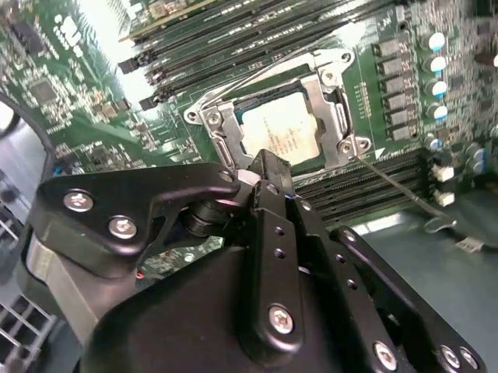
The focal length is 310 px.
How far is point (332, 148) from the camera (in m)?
0.193
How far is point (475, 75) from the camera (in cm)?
17.8
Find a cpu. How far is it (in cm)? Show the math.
Position in the image: (284, 132)
Edges: (244, 146), (316, 121)
Apparent span = sqrt((316 - 244)^2 + (146 - 121)^2) = 76 px
Real span: about 4.6 cm
Depth = focal length * real span / apparent span = 310 * 4.6 / 76 = 18.8 cm
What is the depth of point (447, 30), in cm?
16.6
